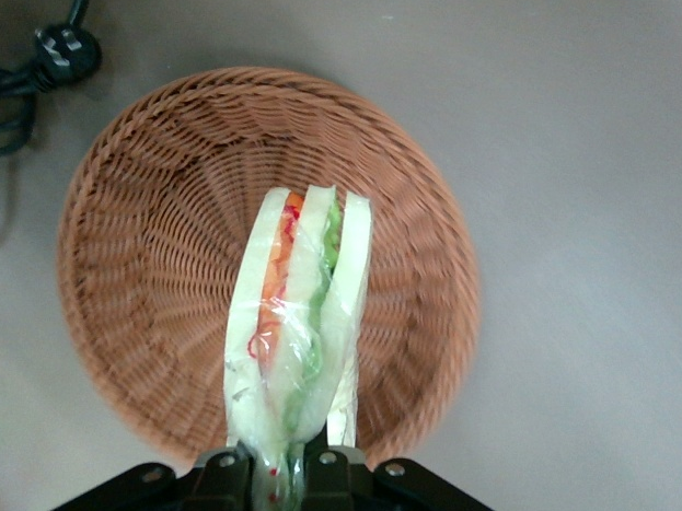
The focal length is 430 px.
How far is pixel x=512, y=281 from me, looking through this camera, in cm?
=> I'd say 30.8cm.
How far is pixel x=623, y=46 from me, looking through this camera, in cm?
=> I'd say 27.1cm.
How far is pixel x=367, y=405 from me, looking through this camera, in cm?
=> I'd say 31.8cm.
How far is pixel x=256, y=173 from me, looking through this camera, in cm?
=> I'd say 30.7cm.
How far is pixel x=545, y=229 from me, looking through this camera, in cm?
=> I'd say 29.8cm.
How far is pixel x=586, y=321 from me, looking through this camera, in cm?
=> I'd say 30.5cm.
